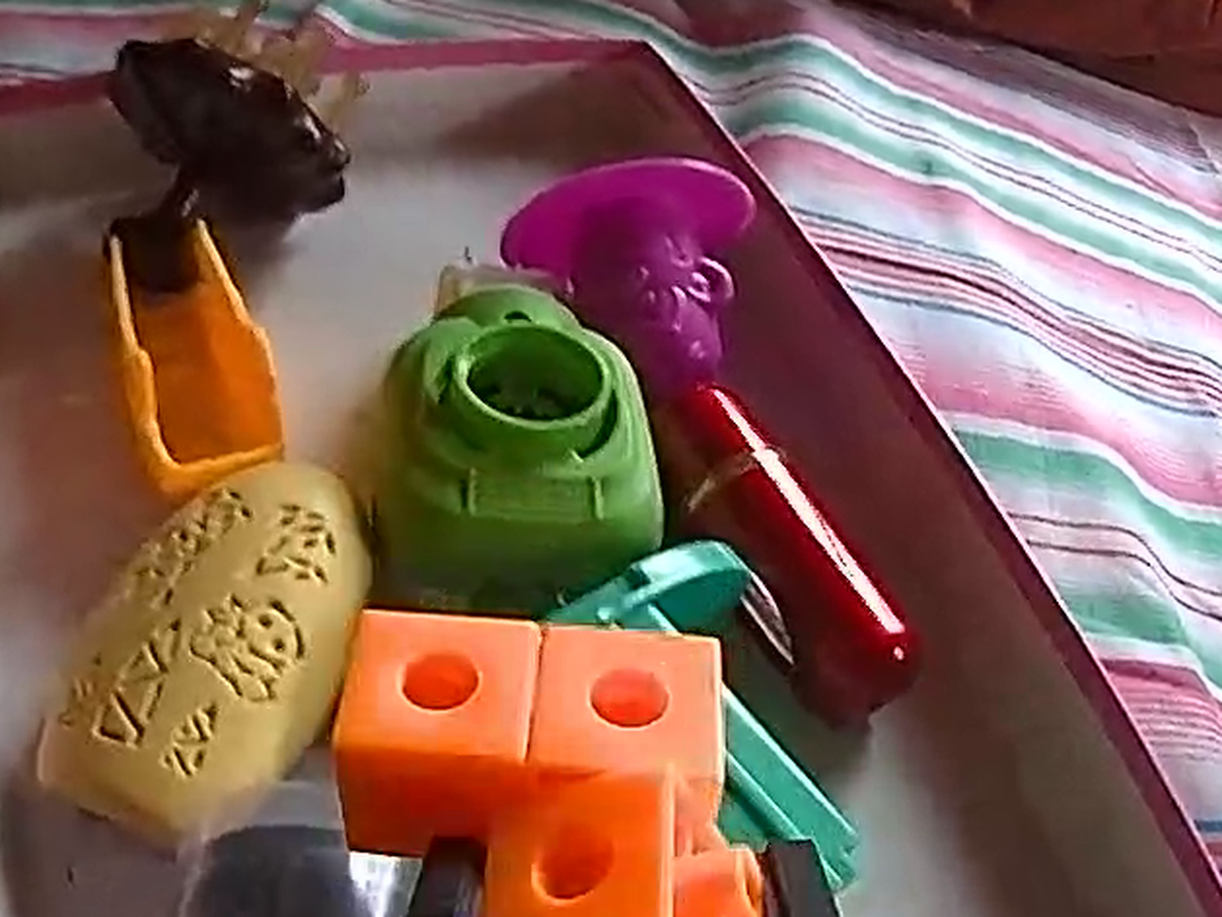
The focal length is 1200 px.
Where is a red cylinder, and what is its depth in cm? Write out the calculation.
Pixel: (738, 493)
Endpoints: (675, 393), (884, 703)
Span in pixels = √((884 - 675)² + (703 - 393)²) = 374 px
Actual span ≈ 7.3 cm
Distance = focal length · actual span / span in pixels = 1200 · 7.3 / 374 = 23.4 cm
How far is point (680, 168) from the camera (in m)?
0.237
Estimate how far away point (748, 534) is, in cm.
22.0
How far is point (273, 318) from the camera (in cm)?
25.6
